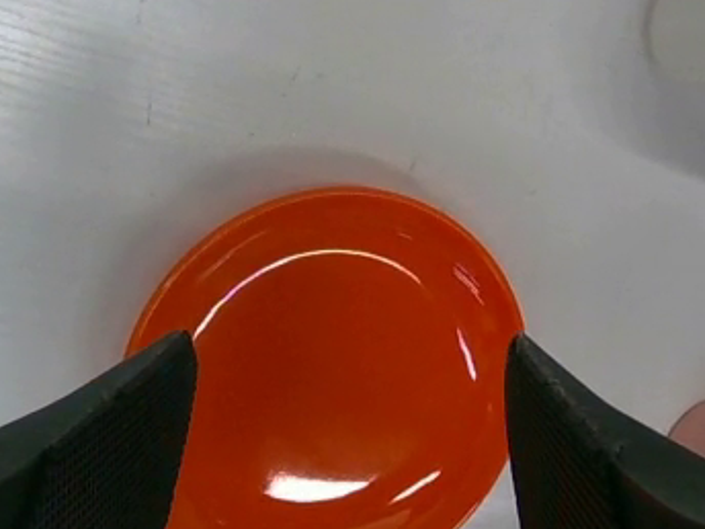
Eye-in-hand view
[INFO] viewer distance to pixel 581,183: 31.7 cm
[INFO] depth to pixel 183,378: 14.0 cm
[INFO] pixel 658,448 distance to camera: 9.2 cm
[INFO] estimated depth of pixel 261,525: 29.2 cm
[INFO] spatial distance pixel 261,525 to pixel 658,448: 22.4 cm
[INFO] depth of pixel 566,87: 30.7 cm
